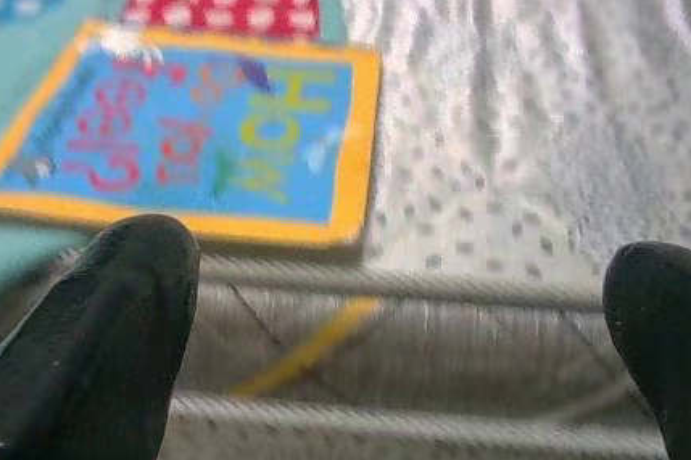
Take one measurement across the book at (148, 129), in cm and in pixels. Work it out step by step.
Real span ≈ 18.9 cm
Edge pixels: (17, 116), (371, 152)
Apparent span = √((371 − 17)² + (152 − 116)²) = 356 px
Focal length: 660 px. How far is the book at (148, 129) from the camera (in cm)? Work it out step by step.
Depth = focal length × real span / apparent span = 660 × 18.9 / 356 = 35.0 cm
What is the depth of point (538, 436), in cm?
31.1
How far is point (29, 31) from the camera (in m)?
0.419
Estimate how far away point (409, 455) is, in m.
0.338
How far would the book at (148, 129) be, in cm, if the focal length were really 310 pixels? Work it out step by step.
Depth = focal length × real span / apparent span = 310 × 18.9 / 356 = 16.5 cm
